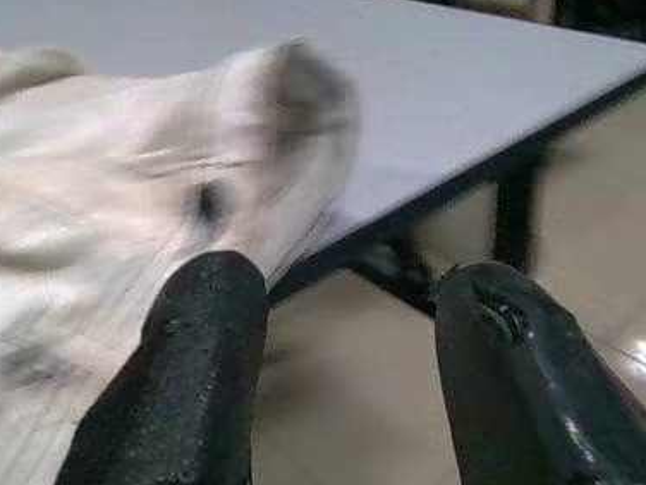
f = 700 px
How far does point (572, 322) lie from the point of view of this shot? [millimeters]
Around 78 millimeters
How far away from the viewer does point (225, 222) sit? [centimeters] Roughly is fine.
Around 25 centimeters
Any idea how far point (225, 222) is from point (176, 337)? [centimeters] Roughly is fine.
Around 18 centimeters
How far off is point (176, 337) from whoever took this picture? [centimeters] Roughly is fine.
Around 7 centimeters
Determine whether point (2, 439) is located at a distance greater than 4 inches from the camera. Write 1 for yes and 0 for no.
1
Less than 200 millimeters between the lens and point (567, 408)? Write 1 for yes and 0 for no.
1
